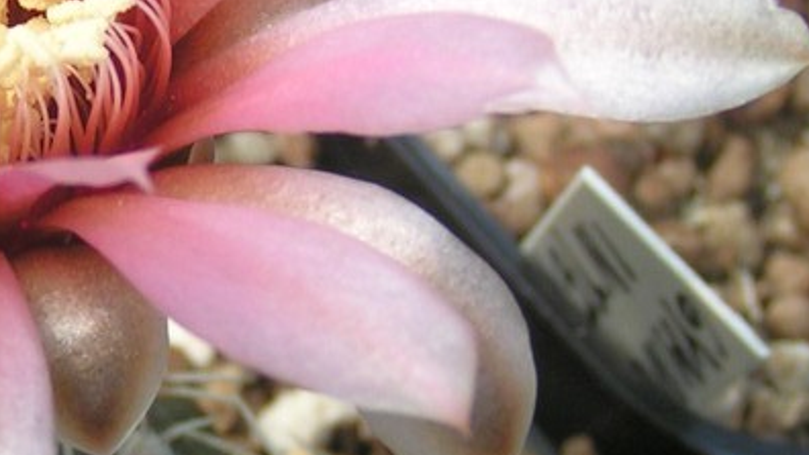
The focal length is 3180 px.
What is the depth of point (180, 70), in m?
0.137
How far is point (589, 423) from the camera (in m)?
0.189
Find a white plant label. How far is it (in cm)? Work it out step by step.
Position in the image: (642, 294)
Edge pixels: (552, 205), (732, 384)
Size in the image = √((732 − 552)² + (384 − 205)²) = 254 px
True size ≈ 1.4 cm
Depth = focal length × true size ÷ size in the image = 3180 × 1.4 ÷ 254 = 17.5 cm
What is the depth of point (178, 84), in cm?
13.6
